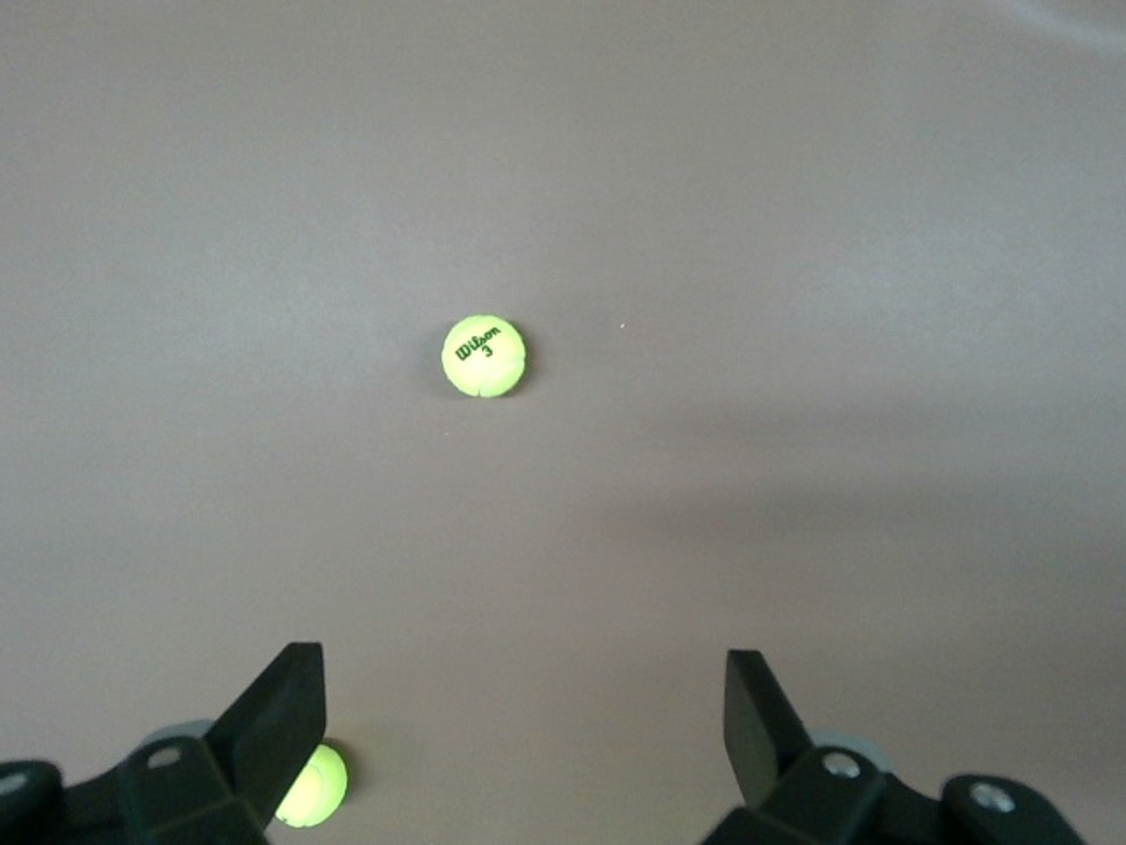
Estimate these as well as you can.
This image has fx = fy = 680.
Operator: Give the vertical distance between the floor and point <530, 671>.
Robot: 0.0 inches
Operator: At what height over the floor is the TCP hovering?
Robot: 17.9 inches
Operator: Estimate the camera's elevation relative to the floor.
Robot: 24.1 inches
